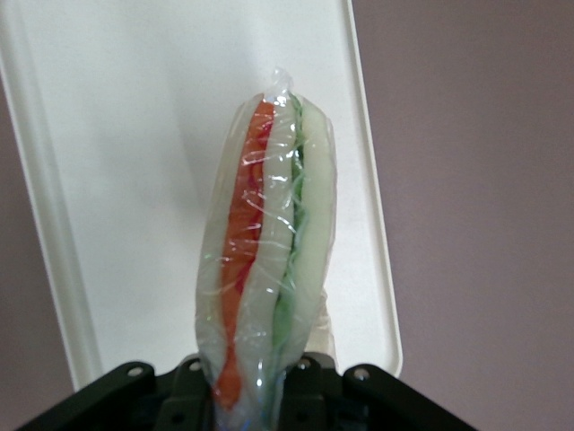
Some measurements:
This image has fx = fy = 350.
please estimate depth for the sandwich at (266,242)
(Unit: cm)
Around 12.2 centimeters.
Identify whichever of point (365,386) and point (98,39) lies farther from the camera.
Point (98,39).
Verify: point (279,298) has smaller depth from the camera than point (513,62).
Yes.
How far is point (538,171) to the sandwich at (266,242) in cm?
Around 27.2 centimeters.
